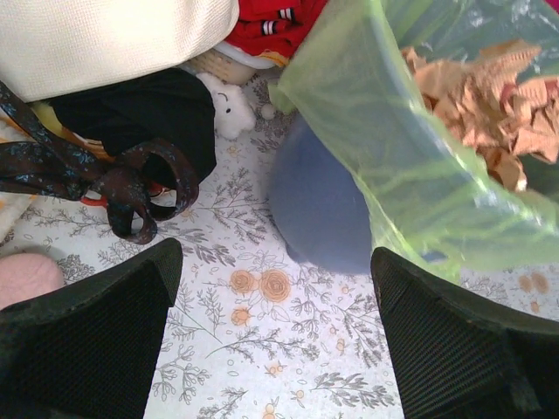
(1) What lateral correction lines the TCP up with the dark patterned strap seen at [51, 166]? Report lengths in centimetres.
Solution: left 20.5cm
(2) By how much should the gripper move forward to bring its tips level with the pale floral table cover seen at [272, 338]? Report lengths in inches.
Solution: 1.9in
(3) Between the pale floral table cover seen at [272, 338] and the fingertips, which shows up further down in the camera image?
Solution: the pale floral table cover seen at [272, 338]
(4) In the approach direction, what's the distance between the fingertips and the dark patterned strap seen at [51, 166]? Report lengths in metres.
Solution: 0.136m
